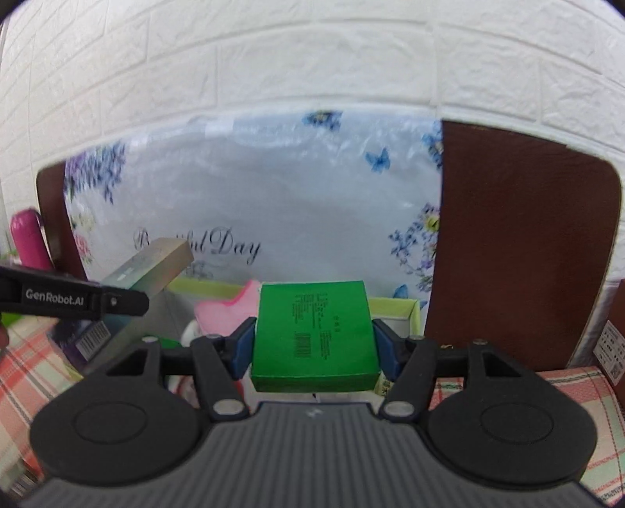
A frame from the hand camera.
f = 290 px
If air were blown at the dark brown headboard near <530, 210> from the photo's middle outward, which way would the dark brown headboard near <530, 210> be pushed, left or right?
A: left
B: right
B: right
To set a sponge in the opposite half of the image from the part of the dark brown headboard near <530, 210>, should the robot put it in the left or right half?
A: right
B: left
B: left
